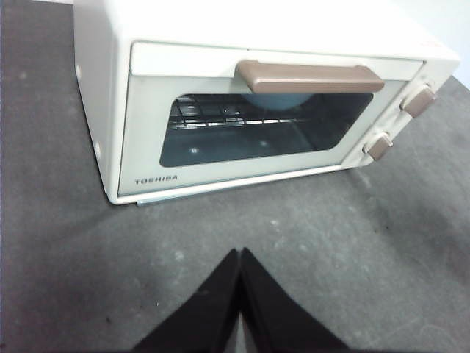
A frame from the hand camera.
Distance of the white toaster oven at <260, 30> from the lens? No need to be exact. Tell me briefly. The camera sees the white toaster oven at <260, 30> at a depth of 25 cm.
